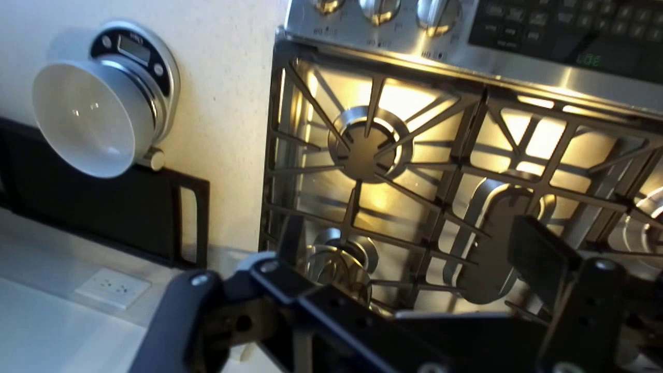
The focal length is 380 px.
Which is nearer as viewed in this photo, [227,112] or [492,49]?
[492,49]

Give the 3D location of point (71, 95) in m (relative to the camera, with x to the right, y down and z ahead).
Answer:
(-0.431, -0.152, 0.624)

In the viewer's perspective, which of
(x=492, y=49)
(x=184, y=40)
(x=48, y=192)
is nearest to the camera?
(x=492, y=49)

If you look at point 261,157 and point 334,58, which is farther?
point 261,157

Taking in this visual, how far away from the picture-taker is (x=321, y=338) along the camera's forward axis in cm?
8.8

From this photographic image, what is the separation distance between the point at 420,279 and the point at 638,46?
0.43m

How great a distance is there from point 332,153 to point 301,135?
60 millimetres

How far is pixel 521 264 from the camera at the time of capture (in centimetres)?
15.2

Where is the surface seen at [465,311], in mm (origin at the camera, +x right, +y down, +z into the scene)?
(241, 225, 692)

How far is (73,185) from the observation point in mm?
771

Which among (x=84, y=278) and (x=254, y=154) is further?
(x=84, y=278)

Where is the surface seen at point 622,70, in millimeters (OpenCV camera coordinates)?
(352, -143, 464)

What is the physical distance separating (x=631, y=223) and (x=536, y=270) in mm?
488

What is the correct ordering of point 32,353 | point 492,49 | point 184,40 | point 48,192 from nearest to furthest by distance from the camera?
point 492,49 < point 184,40 < point 32,353 < point 48,192

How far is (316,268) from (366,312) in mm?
566

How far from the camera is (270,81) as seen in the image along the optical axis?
59.4cm

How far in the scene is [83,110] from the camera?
644mm

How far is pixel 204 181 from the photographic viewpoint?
0.70 m

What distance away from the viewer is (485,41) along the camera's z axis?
49.0 cm

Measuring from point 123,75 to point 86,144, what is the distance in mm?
159

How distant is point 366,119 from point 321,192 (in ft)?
0.53

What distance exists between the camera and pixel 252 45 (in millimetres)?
578

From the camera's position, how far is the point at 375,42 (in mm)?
519
